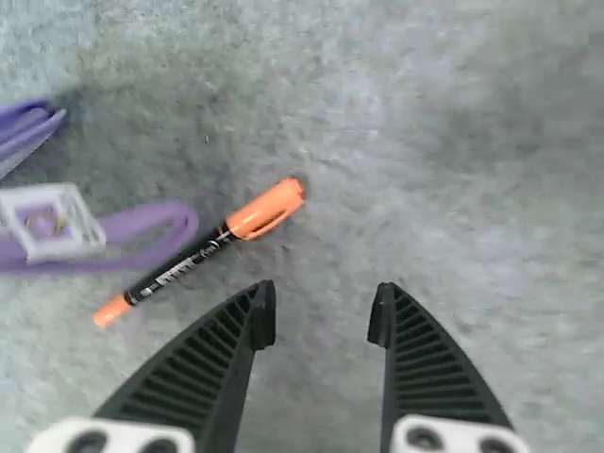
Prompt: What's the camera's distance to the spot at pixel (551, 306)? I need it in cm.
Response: 19 centimeters

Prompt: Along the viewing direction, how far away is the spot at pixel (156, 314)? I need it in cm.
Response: 24 centimeters

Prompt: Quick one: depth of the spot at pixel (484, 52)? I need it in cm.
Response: 19 centimeters

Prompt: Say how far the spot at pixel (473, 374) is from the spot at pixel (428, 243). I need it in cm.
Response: 12 centimeters

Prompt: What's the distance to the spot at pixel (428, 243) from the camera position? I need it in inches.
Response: 8 inches

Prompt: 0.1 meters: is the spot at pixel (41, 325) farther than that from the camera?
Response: yes

